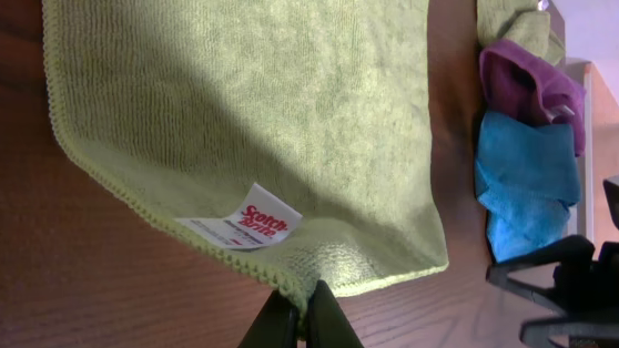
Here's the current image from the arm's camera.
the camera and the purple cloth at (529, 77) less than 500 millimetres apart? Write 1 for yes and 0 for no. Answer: 1
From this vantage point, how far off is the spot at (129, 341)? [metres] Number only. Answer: 0.155
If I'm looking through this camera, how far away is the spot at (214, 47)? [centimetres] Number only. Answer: 18.0
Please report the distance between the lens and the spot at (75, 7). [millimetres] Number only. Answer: 138
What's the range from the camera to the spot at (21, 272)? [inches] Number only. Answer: 5.0
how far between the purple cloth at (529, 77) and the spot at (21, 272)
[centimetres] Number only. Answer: 48.0
